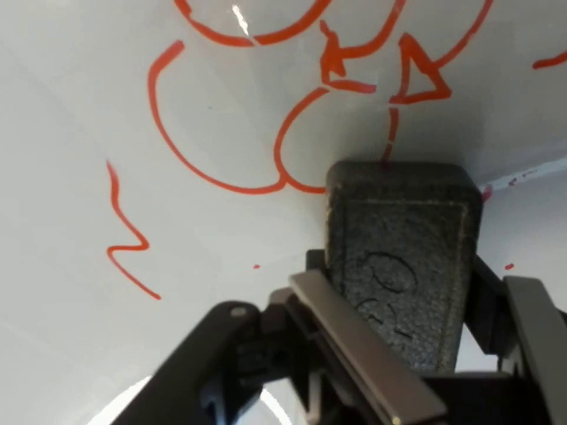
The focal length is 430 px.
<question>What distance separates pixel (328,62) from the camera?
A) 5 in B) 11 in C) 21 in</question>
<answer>A)</answer>
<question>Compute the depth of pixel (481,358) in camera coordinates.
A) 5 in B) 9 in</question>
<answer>B)</answer>
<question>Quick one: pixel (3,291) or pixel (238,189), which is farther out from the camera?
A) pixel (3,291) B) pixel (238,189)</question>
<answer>A)</answer>
